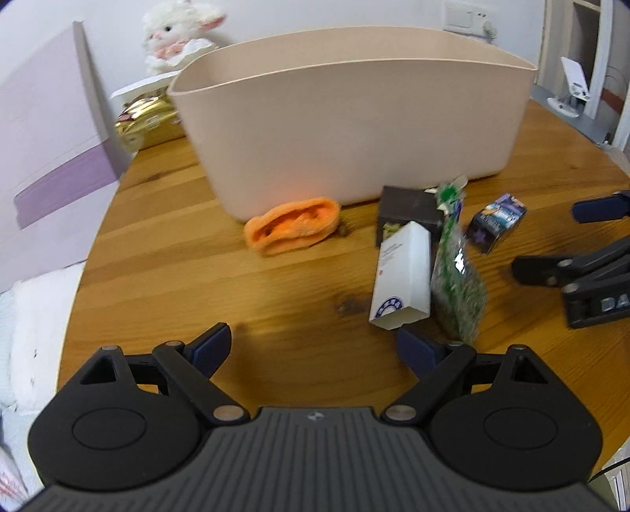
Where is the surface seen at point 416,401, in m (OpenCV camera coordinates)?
(0.025, 0.036, 0.064)

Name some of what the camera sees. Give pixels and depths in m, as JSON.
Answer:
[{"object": "orange sock", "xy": [293, 225], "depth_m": 0.193}, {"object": "white box", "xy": [401, 275], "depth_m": 0.151}, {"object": "dark cube", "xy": [409, 208], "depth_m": 0.179}, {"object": "herb bag", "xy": [459, 283], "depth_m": 0.131}]

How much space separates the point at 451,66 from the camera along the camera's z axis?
14.3 cm

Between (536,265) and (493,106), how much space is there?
12.8 centimetres

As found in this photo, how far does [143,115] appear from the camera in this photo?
341 mm

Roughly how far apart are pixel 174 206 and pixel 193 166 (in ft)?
0.237

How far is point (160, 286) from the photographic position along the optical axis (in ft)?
0.657

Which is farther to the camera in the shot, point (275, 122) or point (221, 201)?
point (221, 201)

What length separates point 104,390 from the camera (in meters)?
0.057

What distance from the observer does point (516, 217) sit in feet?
0.574

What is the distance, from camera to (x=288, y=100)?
0.150 meters

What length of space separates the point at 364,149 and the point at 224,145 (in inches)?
3.63

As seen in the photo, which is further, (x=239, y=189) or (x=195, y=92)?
(x=239, y=189)

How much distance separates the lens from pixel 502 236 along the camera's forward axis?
175 millimetres

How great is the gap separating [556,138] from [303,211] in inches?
15.84

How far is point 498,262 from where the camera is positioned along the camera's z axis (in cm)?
18.2

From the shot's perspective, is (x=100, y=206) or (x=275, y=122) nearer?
(x=275, y=122)

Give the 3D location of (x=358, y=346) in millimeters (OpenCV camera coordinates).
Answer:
(24, 50, 158)
